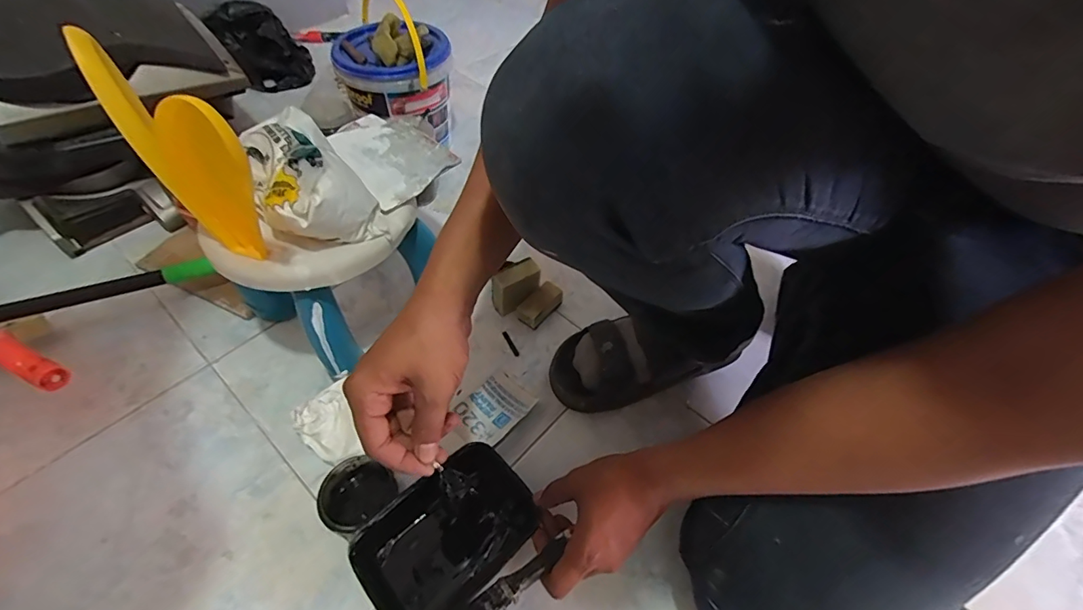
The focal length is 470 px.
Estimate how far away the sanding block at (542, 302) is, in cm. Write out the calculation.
Opposite edges: (522, 322), (558, 286)
Real size ≈ 7.6 cm
Size in pixels = √((558 - 522)² + (322 - 286)²) = 51 px
Distance = focal length × real size / size in pixels = 470 × 7.6 / 51 = 70.0 cm
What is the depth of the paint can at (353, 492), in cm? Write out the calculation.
Opposite edges: (323, 523), (386, 467)
Real size ≈ 9.2 cm
Size in pixels = √((386 - 323)² + (523 - 467)²) = 84 px
Distance = focal length × real size / size in pixels = 470 × 9.2 / 84 = 51.5 cm
